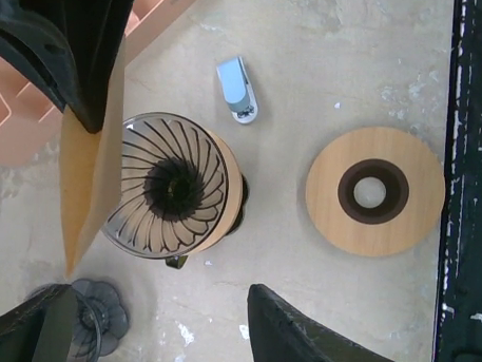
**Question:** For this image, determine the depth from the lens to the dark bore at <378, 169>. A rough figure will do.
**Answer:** approx. 15 in

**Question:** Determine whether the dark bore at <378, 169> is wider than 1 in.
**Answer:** yes

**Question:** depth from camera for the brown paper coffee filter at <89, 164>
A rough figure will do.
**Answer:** approx. 8 in

